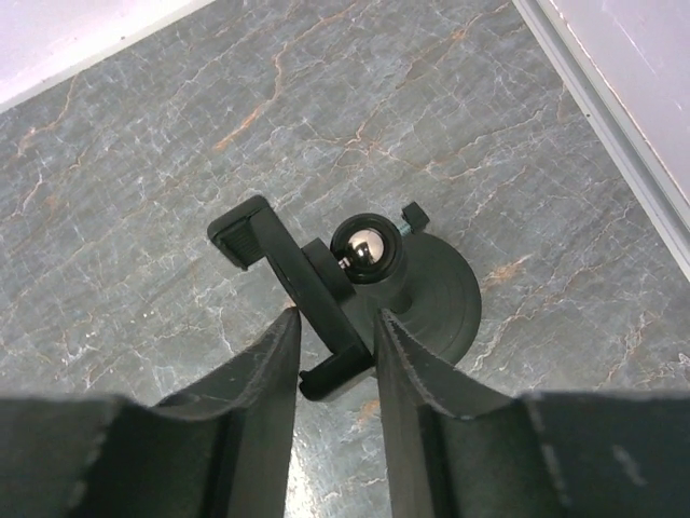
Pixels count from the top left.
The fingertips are 6.9 in off the table.
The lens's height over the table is 12.6 in.
